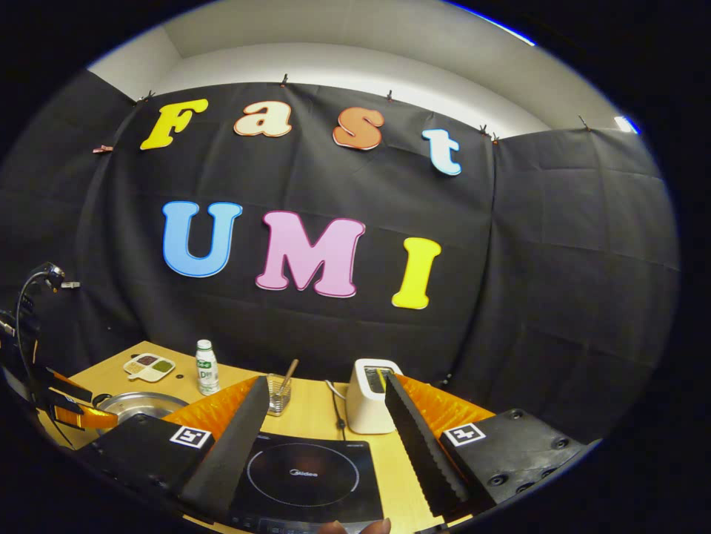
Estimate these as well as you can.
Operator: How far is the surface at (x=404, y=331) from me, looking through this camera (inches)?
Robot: 37.8
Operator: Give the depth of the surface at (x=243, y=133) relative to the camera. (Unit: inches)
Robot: 31.4
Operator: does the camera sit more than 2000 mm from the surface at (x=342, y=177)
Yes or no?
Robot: no
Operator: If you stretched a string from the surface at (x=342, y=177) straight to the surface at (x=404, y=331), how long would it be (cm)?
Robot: 76.0
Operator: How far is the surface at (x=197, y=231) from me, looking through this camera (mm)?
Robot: 762
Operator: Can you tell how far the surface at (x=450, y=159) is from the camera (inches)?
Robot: 39.4
